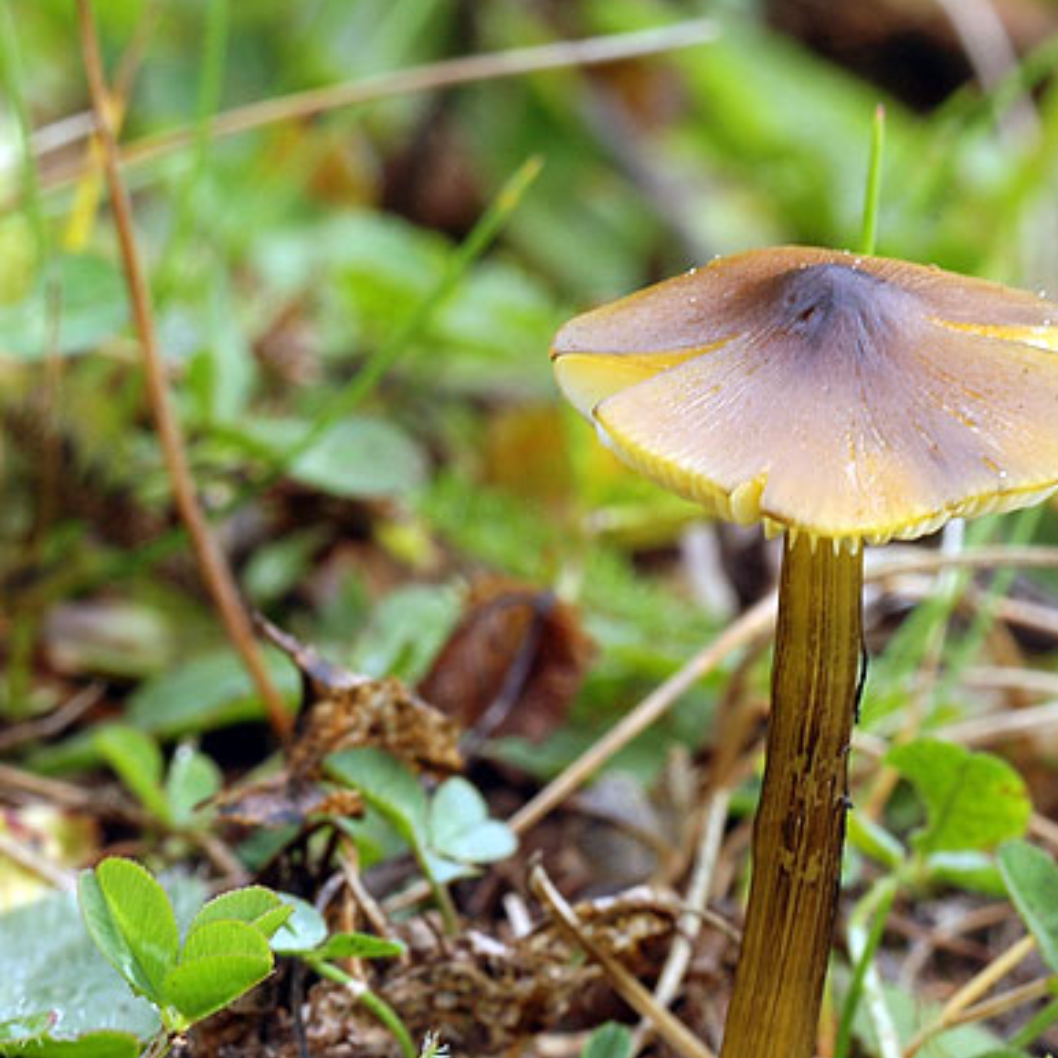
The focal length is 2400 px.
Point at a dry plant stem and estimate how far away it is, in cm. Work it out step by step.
Position in the image: (407, 86)
Edges: (45, 179), (714, 26)
Size in pixels = √((714 - 45)² + (179 - 26)²) = 686 px
Real size ≈ 7.6 cm
Distance from the camera = focal length × real size / size in pixels = 2400 × 7.6 / 686 = 26.6 cm
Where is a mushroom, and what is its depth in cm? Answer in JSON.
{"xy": [831, 478], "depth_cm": 15.6}
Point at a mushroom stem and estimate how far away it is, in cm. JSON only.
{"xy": [793, 864], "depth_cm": 17.9}
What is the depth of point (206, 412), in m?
0.253
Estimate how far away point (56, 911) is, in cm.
19.3
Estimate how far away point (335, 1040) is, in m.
0.190
